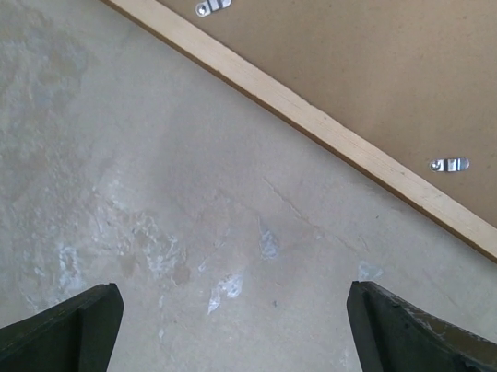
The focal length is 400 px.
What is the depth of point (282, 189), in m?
0.261
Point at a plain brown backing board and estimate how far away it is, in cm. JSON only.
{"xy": [496, 83], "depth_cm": 25.1}
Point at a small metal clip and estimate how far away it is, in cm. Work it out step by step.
Position in the image: (453, 165)
Endpoints: (430, 164), (468, 164)
Apparent size = 468 - 430 = 38 px
Actual size ≈ 2.5 cm
Depth = focal length · actual size / apparent size = 400 · 2.5 / 38 = 26.3 cm
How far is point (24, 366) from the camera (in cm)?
8.7
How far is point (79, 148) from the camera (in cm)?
25.8
